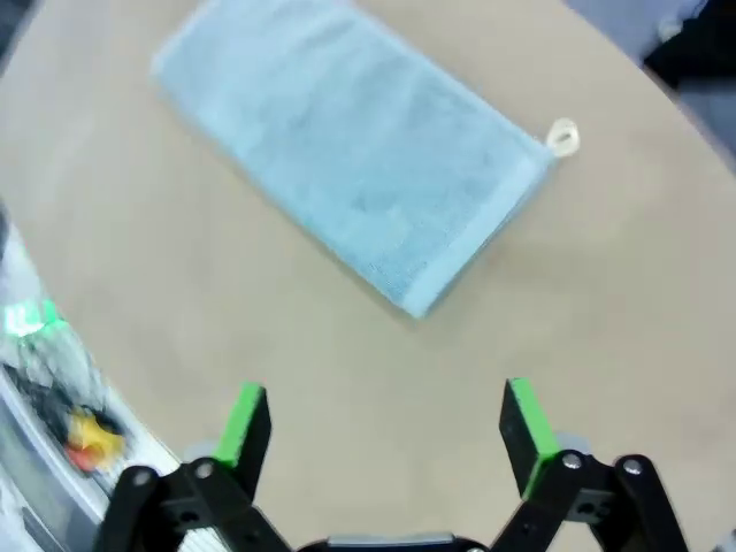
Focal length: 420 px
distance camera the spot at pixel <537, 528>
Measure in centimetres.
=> 7.4
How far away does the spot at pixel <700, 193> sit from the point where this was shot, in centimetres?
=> 26.1
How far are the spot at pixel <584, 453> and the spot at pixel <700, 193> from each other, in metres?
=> 0.297
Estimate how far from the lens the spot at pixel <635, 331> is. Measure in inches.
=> 11.3
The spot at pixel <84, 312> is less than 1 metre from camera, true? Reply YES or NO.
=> YES
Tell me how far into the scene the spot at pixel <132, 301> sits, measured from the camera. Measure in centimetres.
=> 39.9
